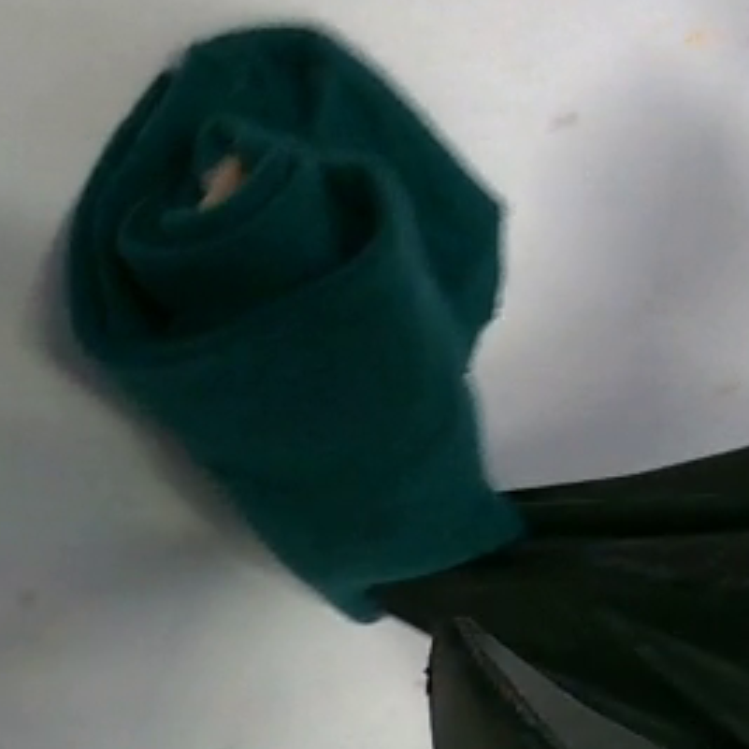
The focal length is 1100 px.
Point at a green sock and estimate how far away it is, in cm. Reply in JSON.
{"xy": [290, 346], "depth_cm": 15.5}
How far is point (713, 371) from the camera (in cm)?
28.4
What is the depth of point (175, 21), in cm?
16.8
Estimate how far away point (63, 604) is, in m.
0.19
